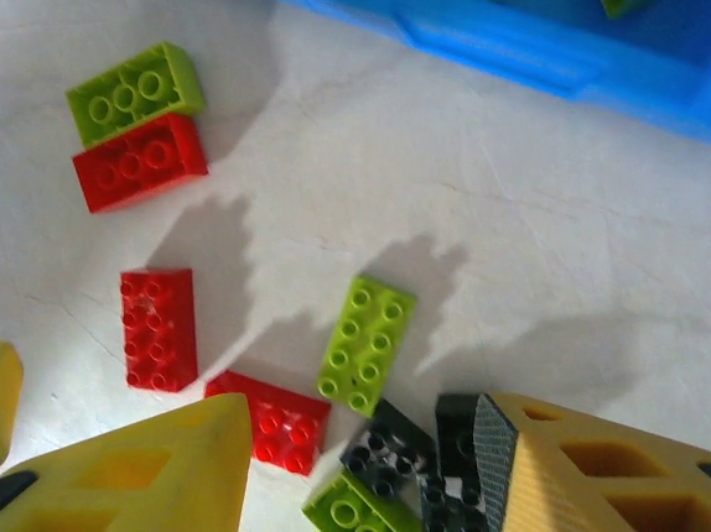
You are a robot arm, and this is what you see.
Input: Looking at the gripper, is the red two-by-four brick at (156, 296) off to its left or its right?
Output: left
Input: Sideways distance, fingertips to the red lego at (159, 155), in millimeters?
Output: 101mm to the left
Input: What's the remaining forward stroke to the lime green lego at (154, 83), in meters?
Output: 0.182m
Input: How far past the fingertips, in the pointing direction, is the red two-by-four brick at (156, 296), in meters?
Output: 0.139m
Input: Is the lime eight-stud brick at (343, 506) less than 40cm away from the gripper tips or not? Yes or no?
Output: yes
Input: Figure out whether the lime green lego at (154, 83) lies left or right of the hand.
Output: left
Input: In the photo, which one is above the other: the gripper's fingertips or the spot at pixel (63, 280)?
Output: the spot at pixel (63, 280)
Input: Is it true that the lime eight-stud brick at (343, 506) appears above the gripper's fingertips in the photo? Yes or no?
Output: no
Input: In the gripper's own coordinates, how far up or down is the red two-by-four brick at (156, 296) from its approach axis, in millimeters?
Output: 63mm down
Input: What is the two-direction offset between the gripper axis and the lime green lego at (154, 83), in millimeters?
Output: 103mm to the left / 35mm up
